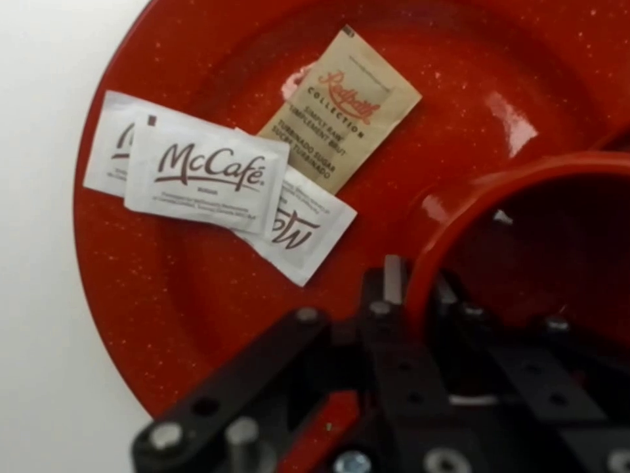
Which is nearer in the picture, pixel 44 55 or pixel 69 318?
pixel 44 55

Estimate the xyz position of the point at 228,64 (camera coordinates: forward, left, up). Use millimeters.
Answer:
(196, 35, 70)

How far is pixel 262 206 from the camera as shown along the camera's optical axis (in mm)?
208

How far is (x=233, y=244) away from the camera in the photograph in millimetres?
220

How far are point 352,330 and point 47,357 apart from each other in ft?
0.648

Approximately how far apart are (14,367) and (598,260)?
285 mm

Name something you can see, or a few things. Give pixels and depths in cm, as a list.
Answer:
- mug [609, 263]: 19.6 cm
- plate [472, 72]: 19.8 cm
- tan packet [346, 108]: 20.1 cm

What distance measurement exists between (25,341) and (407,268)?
0.204m

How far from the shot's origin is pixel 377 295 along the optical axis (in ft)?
0.481

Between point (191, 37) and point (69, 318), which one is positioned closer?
point (191, 37)

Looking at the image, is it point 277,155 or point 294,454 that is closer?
point 294,454

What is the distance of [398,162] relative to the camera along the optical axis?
208mm

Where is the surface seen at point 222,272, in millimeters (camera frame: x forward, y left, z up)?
(224, 43, -17)

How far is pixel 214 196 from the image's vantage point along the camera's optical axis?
0.666 ft

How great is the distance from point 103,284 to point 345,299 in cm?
10.8

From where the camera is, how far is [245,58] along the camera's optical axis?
0.196 metres

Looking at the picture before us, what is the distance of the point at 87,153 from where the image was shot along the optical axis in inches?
7.72

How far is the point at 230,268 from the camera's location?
22.3 cm
